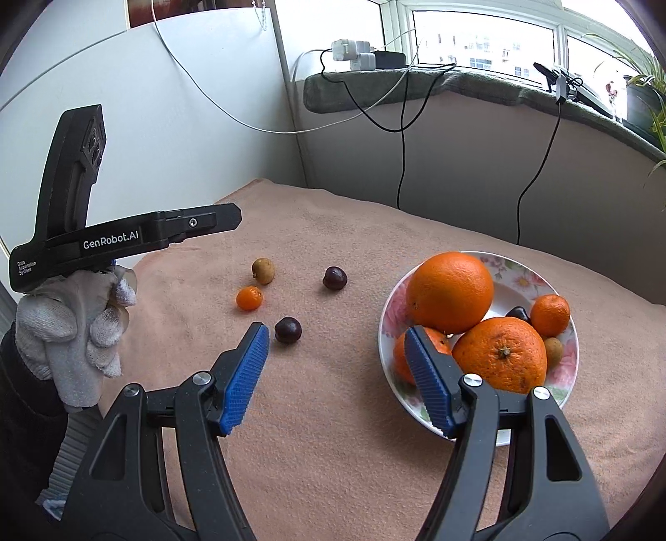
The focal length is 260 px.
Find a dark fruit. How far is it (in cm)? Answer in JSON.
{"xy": [287, 329], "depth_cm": 21.6}
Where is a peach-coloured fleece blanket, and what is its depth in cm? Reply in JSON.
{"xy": [327, 459], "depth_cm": 14.2}
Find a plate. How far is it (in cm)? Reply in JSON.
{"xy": [519, 284], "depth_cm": 20.0}
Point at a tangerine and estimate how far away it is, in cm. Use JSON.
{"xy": [449, 291], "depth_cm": 15.7}
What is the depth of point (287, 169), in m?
0.57
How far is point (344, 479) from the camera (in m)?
0.13
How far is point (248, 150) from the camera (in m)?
0.47
